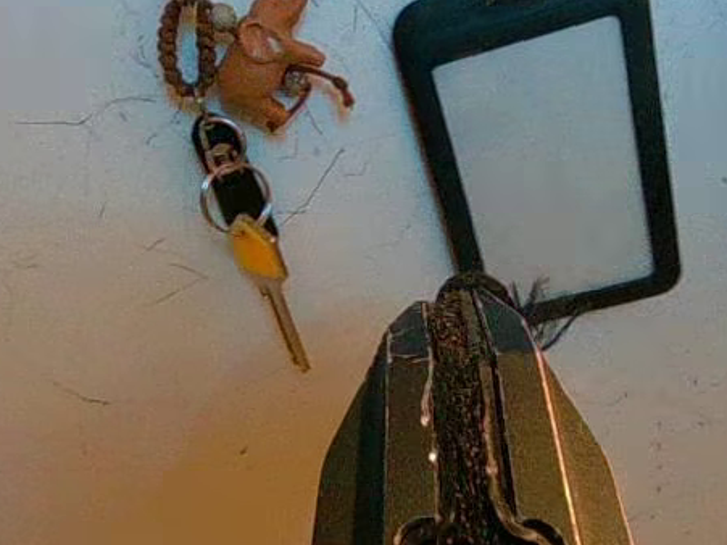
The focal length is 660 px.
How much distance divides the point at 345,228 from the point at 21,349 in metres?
0.087

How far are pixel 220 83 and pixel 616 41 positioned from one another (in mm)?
93

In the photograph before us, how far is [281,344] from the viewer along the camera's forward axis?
0.176 meters

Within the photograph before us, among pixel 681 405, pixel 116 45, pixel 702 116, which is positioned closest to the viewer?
pixel 116 45

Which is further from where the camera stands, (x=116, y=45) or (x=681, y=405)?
(x=681, y=405)

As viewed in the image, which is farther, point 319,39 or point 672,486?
point 672,486

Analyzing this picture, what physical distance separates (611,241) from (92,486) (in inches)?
6.17

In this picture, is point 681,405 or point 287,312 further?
point 681,405

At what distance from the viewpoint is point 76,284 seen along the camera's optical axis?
0.163m

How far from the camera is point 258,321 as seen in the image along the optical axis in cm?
17.2

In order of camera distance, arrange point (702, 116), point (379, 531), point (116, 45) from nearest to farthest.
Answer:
point (379, 531)
point (116, 45)
point (702, 116)

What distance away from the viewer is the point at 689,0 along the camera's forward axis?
0.499ft

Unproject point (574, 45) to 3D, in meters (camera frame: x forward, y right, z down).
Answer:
(0.151, 0.050, -0.053)

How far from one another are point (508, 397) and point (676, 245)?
0.405 ft

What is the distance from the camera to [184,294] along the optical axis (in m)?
0.167

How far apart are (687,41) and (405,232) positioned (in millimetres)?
83

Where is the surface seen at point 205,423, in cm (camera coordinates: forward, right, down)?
(18.3, -4.3, 4.1)

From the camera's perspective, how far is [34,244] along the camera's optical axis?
0.157m

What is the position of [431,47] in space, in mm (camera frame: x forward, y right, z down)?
(148, 16, -52)

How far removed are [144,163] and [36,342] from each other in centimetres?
5.5

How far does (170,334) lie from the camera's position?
171 mm

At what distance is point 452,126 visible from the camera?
0.156 meters

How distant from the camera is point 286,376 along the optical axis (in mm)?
180
